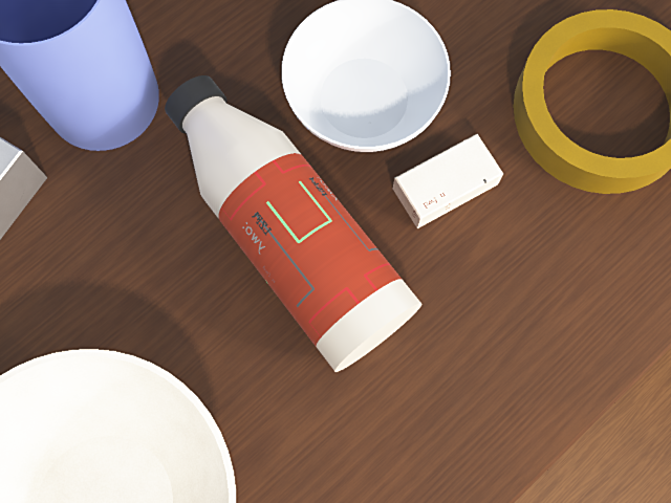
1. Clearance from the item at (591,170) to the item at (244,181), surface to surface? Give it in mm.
106 millimetres
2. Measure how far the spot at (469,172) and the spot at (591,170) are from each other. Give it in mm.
63 millimetres
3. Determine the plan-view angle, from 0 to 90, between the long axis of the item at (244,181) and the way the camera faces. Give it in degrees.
37°
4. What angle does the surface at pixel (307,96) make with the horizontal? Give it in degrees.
51°
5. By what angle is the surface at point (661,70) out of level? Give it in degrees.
90°
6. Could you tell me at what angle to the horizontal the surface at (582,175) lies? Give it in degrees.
89°
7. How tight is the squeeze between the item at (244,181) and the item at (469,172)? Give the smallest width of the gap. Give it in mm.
31 millimetres
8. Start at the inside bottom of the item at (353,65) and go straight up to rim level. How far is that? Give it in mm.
31 millimetres
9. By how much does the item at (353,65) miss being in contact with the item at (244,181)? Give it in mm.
10 millimetres
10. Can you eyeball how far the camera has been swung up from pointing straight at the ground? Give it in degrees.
16°
